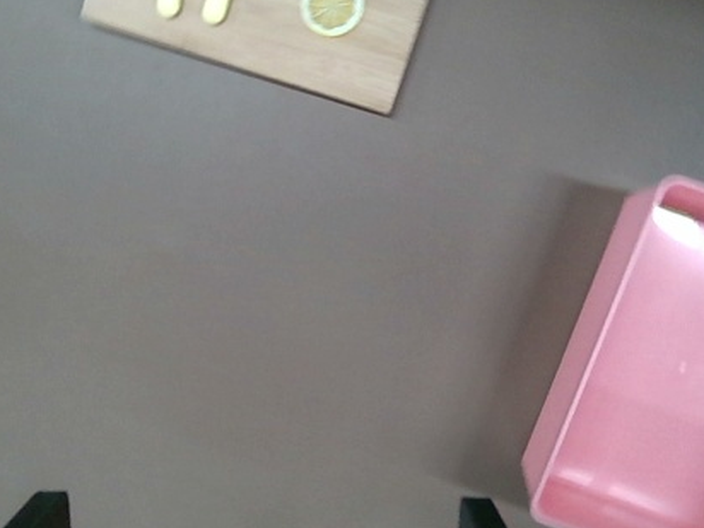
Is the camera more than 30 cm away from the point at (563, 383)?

Yes

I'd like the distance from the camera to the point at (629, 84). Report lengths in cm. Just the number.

66.1

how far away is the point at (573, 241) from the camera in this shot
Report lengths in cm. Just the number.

67.7

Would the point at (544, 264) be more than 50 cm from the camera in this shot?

Yes

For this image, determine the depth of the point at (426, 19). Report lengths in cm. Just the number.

66.4

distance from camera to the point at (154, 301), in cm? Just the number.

70.2

